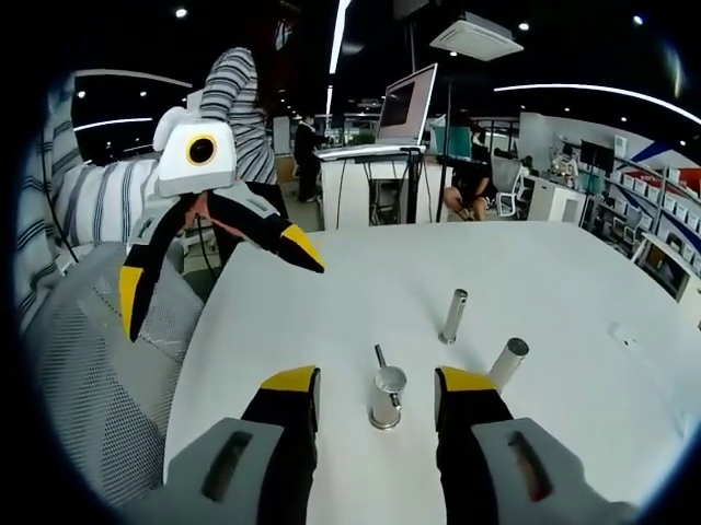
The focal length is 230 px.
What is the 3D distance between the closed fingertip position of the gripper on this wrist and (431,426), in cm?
8.6

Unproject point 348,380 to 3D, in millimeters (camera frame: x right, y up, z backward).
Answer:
(-15, -102, -193)

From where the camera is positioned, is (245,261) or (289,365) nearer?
(289,365)

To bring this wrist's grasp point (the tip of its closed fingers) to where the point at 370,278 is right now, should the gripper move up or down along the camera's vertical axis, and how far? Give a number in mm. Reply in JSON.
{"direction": "up", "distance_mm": 46}

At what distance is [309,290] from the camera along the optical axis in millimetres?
310

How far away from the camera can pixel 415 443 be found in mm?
138

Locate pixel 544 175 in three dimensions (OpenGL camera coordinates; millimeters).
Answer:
(3612, 1859, -3367)

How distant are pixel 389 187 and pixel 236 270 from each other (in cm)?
243.2

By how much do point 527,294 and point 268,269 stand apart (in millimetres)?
413

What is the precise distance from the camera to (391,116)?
0.64 meters

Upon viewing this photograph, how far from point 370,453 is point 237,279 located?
311 millimetres

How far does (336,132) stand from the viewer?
14.468ft

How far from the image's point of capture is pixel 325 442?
0.457 feet

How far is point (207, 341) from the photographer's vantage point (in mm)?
217

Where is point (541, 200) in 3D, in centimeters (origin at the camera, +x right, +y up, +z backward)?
(249.9, 95.2, -250.2)

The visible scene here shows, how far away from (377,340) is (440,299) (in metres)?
0.11

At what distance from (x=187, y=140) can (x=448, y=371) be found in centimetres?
23.5

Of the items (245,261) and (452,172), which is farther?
(452,172)

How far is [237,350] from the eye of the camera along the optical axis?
213mm

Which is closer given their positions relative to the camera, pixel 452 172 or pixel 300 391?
pixel 300 391

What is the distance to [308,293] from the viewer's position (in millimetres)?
305

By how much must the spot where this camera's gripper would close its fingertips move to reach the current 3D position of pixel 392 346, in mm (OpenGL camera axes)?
(24, -19, -103)

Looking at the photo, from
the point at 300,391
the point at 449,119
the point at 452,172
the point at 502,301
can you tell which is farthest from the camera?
the point at 452,172

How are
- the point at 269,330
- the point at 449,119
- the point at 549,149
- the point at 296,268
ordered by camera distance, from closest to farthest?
the point at 269,330
the point at 296,268
the point at 449,119
the point at 549,149

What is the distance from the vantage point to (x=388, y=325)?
0.838ft

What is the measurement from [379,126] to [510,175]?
6.471ft

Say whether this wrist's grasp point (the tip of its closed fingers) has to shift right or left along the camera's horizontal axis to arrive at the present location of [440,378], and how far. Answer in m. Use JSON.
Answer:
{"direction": "right", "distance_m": 0.031}
